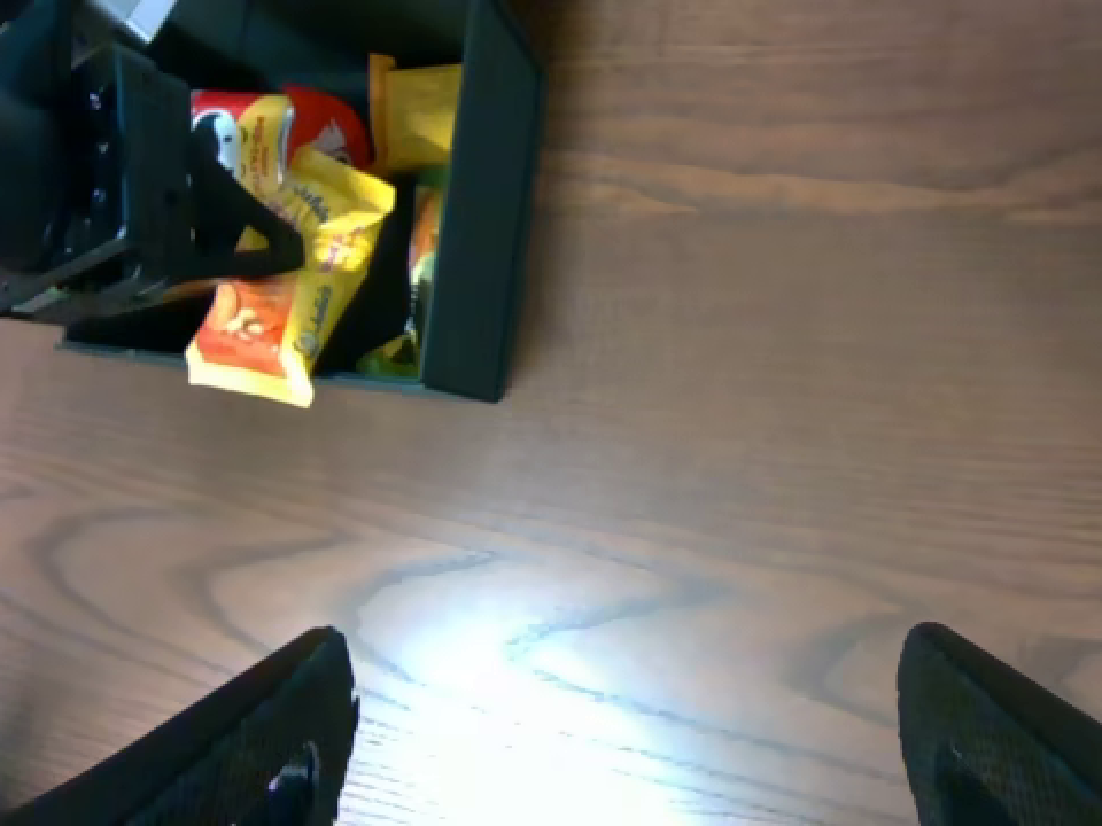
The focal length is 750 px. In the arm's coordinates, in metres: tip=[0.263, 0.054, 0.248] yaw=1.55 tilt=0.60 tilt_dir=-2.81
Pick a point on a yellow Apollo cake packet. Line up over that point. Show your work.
Yellow Apollo cake packet: at (272, 317)
Where the gripper would land: (747, 557)
Error right in the image ≈ -0.189 m
Error up in the image ≈ 0.099 m
Image right, in the arm's axes = (cos(yaw), sin(yaw)) = (cos(1.55), sin(1.55)) = (0.021, 1.000)
Image up, in the arm's axes = (-sin(yaw), cos(yaw)) = (-1.000, 0.021)
Move = error right × image right + error up × image up = -0.189 × (0.021, 1.000) + 0.099 × (-1.000, 0.021) = (-0.103, -0.187) m
New position = tip + move = (0.263, 0.054) + (-0.103, -0.187) = (0.160, -0.133) m
Length of the move = √((-0.103)² + (-0.187)²) = 0.213 m
Lined up before the move (within 0.02 m)? 0.213 ≥ 0.02, so no
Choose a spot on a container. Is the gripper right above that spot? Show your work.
Container: at (267, 44)
Where the gripper would land: (747, 557)
Error right in the image ≈ -0.241 m
Error up in the image ≈ 0.260 m
Image right, in the arm's axes = (cos(yaw), sin(yaw)) = (cos(1.55), sin(1.55)) = (0.021, 1.000)
Image up, in the arm's axes = (-sin(yaw), cos(yaw)) = (-1.000, 0.021)
Move = error right × image right + error up × image up = -0.241 × (0.021, 1.000) + 0.260 × (-1.000, 0.021) = (-0.265, -0.236) m
New position = tip + move = (0.263, 0.054) + (-0.265, -0.236) = (-0.002, -0.182) m
Length of the move = √((-0.265)² + (-0.236)²) = 0.355 m
Lined up (within 0.02 m)? 0.355 ≥ 0.02, so no
